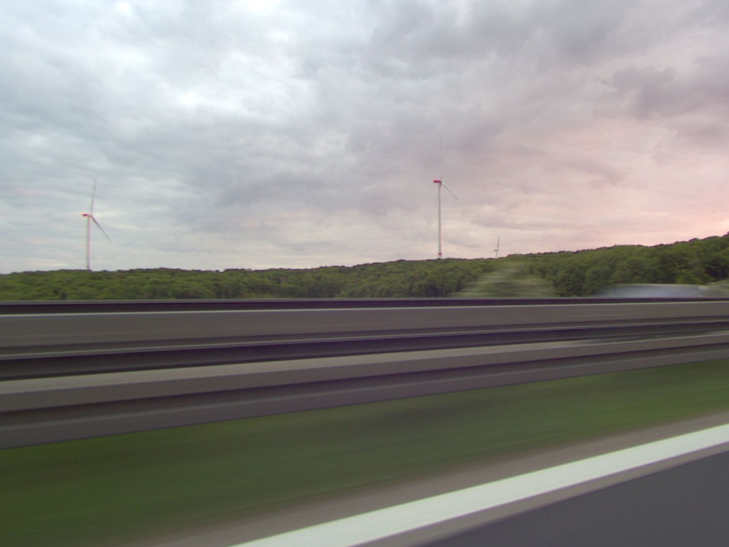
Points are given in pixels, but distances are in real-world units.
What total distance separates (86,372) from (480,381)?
367 cm

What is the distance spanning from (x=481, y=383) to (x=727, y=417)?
3060mm

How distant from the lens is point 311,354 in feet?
20.7

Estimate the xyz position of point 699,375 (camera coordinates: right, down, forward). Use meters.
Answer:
(4.69, 1.37, 7.25)

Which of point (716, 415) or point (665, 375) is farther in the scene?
point (665, 375)

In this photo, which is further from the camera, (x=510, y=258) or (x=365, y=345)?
(x=510, y=258)

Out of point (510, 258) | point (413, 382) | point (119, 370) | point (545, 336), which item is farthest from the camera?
point (510, 258)

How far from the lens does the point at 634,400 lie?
6.01 meters

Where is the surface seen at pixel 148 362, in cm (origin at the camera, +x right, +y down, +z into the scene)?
(-215, 85, 546)

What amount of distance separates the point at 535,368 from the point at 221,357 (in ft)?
10.8

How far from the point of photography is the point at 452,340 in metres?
7.13

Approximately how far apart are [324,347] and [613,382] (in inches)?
139

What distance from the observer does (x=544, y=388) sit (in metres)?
6.08

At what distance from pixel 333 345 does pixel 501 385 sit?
90.9 inches

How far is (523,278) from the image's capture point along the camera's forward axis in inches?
1183

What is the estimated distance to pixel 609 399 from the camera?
598 centimetres

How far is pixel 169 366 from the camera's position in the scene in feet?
18.3

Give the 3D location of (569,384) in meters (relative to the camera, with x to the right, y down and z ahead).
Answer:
(2.49, 1.29, 6.34)

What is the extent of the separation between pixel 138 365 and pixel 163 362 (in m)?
0.24

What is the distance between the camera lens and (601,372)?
18.2 ft

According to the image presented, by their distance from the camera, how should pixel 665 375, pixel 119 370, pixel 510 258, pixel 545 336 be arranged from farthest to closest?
pixel 510 258 > pixel 545 336 > pixel 665 375 > pixel 119 370

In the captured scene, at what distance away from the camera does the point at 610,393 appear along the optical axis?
19.8ft

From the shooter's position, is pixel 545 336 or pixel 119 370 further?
pixel 545 336
